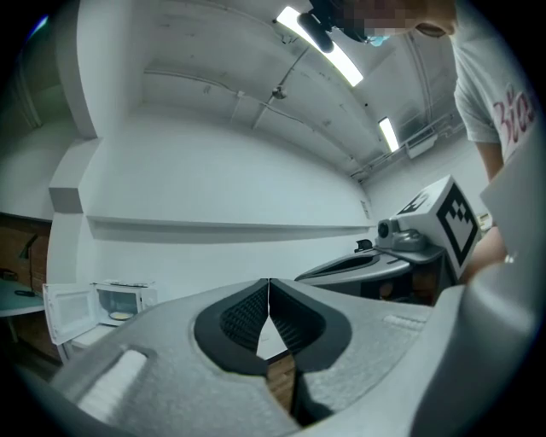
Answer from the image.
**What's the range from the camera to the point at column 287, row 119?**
1.764 m

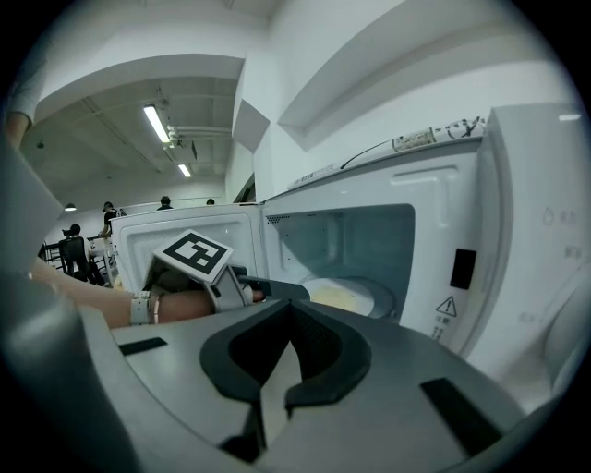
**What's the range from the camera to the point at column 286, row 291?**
0.174 m

